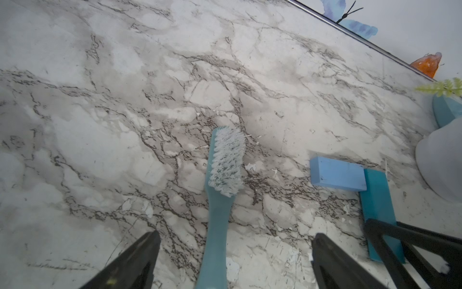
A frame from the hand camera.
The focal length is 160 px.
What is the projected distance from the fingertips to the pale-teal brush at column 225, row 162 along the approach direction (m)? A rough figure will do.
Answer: 0.07 metres
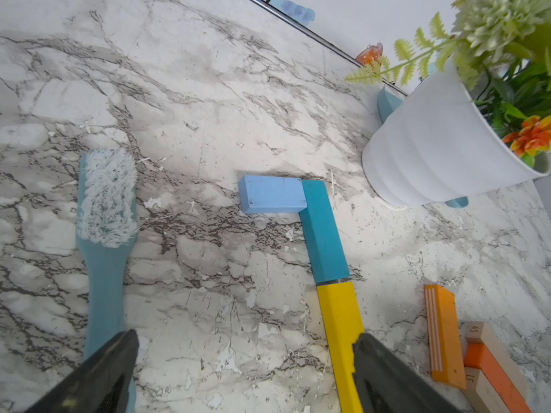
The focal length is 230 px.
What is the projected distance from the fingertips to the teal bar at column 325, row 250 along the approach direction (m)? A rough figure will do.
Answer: 0.11 metres
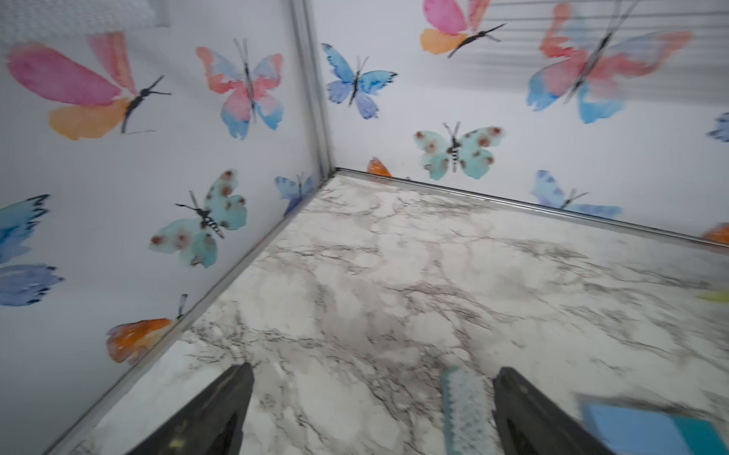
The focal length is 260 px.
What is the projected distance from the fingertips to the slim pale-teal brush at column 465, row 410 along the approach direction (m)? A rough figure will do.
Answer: 0.07 metres
